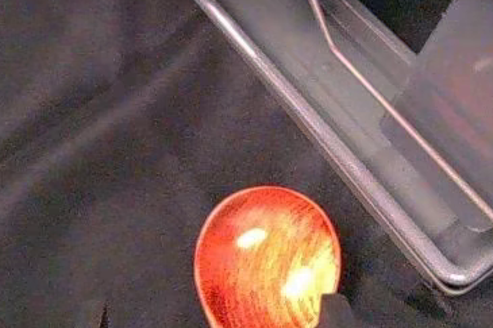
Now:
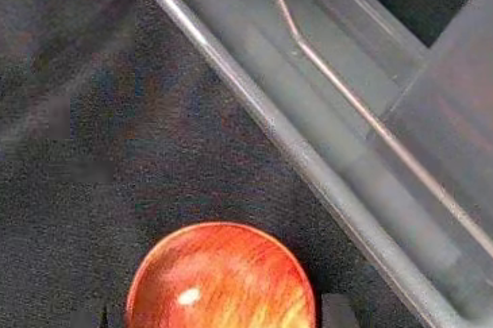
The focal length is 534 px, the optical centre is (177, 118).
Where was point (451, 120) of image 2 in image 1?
[437, 101]
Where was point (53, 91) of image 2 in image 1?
[134, 92]
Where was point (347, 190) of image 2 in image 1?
[365, 170]
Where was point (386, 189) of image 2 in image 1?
[396, 171]
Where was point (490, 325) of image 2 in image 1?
[477, 270]
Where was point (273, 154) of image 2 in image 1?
[307, 145]
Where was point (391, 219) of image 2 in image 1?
[399, 193]
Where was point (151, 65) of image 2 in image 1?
[212, 75]
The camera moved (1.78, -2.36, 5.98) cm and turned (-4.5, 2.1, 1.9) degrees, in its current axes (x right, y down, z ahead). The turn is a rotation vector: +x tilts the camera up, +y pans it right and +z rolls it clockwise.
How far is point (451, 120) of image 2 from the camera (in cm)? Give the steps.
In image 1: (437, 101)
Lens distortion: small
Without the rotation = (437, 101) rotated by (4.5, -2.1, -1.9) degrees = (413, 51)
Parallax in y = 51 − 120 = -69 px
Pixels from centre = 51 − 118 = -67 px
Depth = (focal length × move down − pixels from centre × move ahead) ÷ parallax = (534 × (-2.36) − (-67) × 5.98) ÷ (-69) = (-1260.24 − (-400.66)) ÷ (-69) = -859.58 ÷ (-69) = 12.5 cm
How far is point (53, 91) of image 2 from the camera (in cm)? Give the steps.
In image 1: (134, 92)
Lens distortion: small
Without the rotation = (134, 92) rotated by (4.5, -2.1, -1.9) degrees = (112, 51)
Parallax in x = 112 − 53 = 59 px
Pixels from centre = 112 − 177 = -65 px
Depth = (focal length × move right − pixels from centre × move ahead) ÷ parallax = (534 × 1.78 − (-65) × 5.98) ÷ 59 = (950.52 − (-388.7)) ÷ 59 = 1339.22 ÷ 59 = 22.7 cm
